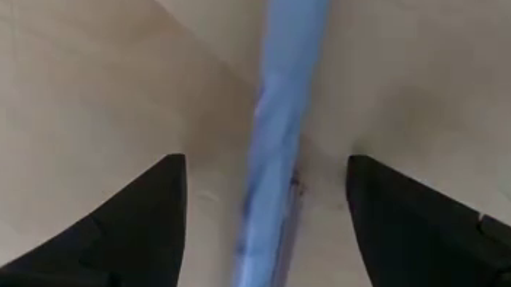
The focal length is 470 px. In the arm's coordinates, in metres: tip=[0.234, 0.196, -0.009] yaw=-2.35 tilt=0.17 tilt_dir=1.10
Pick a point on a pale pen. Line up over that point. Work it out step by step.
Pale pen: pixel (284, 77)
Going straight down, the gripper lands at: (265, 172)
Gap right in the picture ≈ 0.004 m
Gap up in the picture ≈ 0.025 m
Picture right, in the arm's axes = (cos(yaw), sin(yaw)) = (cos(-2.35), sin(-2.35)) = (-0.703, -0.711)
Picture up, in the arm's axes = (-sin(yaw), cos(yaw)) = (0.711, -0.703)
Move = gap right × picture right + gap up × picture up = 0.004 × (-0.703, -0.711) + 0.025 × (0.711, -0.703) = (0.015, -0.020) m
Goal = tip + move = (0.234, 0.196) + (0.015, -0.020) = (0.249, 0.176) m
Distance to move = √(0.015² + (-0.020)²) = 0.025 m
Lined up before the move (within 0.02 m)? 0.025 ≥ 0.02, so no
